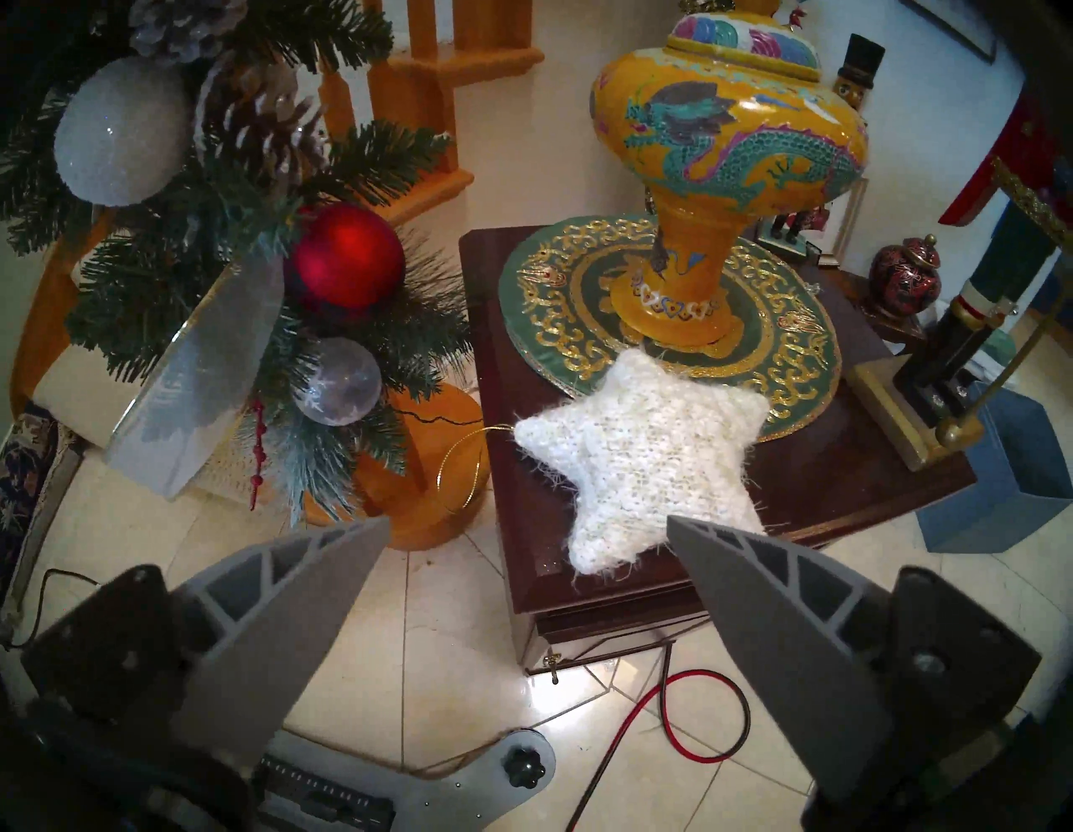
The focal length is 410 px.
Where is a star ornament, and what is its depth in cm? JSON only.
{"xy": [654, 446], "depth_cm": 17.0}
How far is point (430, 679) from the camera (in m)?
0.72
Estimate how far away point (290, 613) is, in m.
0.07
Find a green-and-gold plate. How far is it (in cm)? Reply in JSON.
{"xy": [564, 325], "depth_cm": 27.8}
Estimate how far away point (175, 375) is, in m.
0.20
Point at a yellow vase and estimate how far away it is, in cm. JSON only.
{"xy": [724, 119], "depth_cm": 14.7}
